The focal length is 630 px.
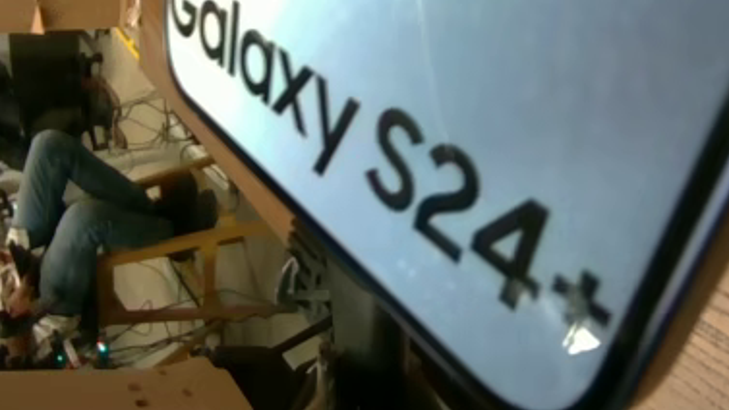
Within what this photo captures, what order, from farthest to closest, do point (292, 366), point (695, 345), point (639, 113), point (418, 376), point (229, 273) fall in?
point (229, 273) → point (292, 366) → point (695, 345) → point (418, 376) → point (639, 113)

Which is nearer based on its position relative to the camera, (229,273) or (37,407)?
(37,407)

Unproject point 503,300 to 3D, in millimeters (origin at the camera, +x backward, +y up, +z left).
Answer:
(-47, -7, -10)

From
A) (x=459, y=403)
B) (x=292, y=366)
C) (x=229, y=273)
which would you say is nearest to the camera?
(x=292, y=366)

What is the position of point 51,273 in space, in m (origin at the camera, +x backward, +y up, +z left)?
(-1.879, -0.199, 0.916)

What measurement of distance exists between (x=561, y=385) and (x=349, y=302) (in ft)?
0.157

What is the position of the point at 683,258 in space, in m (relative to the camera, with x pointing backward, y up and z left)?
(-0.037, -0.003, -0.019)

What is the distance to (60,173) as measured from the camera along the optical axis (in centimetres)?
200.7

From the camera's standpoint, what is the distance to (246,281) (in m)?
2.392

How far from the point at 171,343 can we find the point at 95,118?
6.525ft

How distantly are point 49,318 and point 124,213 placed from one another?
0.369 metres

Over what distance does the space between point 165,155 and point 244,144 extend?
3221 mm

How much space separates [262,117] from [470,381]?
3.5 cm

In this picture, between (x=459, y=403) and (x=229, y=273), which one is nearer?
(x=459, y=403)

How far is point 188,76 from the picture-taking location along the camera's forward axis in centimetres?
8.2

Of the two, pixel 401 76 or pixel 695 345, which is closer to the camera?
pixel 401 76

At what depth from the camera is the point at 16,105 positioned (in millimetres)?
3595

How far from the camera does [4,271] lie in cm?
190.0

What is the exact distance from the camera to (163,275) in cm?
237.1

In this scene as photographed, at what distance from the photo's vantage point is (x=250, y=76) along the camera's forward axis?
6.9cm

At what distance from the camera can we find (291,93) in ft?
0.208

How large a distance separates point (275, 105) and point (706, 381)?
0.306 meters

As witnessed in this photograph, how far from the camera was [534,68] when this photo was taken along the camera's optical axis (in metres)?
0.041
